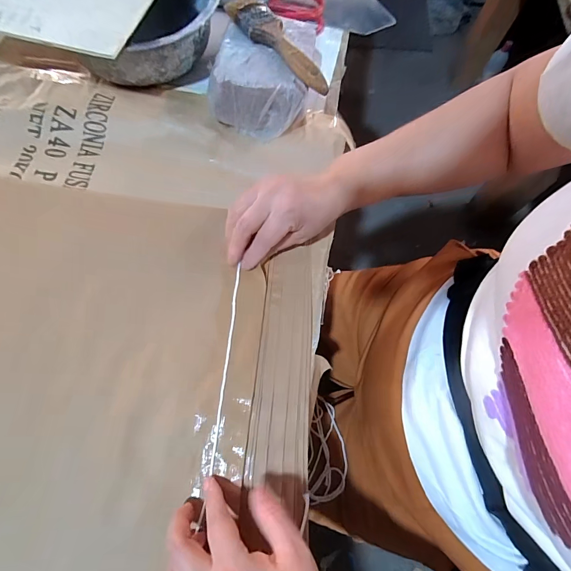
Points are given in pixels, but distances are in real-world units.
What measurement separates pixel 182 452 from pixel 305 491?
4.46 inches

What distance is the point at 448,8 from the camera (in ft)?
5.344

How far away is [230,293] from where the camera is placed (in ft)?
1.079

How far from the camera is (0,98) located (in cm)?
40.9

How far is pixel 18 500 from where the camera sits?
240 mm

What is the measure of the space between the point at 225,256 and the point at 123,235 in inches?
4.19

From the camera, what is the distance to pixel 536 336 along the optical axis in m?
0.187

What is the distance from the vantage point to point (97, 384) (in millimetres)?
282

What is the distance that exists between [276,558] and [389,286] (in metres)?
0.337

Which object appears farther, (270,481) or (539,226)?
(270,481)

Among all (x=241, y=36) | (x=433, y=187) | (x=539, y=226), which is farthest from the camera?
(x=241, y=36)

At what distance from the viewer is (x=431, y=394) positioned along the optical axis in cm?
29.2

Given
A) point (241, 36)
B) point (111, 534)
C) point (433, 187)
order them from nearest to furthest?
1. point (111, 534)
2. point (433, 187)
3. point (241, 36)

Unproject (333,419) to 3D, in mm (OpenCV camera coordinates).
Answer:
(65, 184, 438)

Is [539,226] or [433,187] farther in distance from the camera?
[433,187]

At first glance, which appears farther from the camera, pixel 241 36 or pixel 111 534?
pixel 241 36

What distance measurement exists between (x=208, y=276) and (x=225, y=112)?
0.221 m

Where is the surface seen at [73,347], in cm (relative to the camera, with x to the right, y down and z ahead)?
(-19.6, 5.8, 28.7)

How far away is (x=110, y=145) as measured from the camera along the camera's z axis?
405 mm

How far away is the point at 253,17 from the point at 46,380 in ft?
1.498

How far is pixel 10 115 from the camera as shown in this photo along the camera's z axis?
0.400 meters

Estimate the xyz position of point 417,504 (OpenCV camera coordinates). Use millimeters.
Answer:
(133, 222, 324)

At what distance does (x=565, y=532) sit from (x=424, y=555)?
0.969 ft
